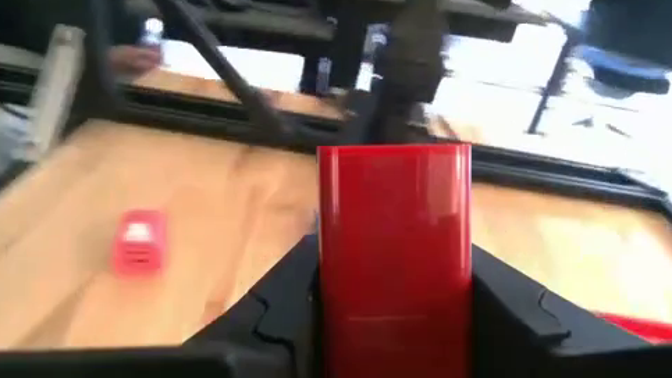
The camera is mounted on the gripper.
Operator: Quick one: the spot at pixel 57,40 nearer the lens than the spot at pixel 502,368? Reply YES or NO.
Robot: NO
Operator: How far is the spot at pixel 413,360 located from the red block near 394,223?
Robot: Around 2.4 cm, point to point.
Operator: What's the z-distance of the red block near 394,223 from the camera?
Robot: Roughly 7.9 cm.
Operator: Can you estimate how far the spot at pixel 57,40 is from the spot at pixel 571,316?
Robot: approx 57.2 cm
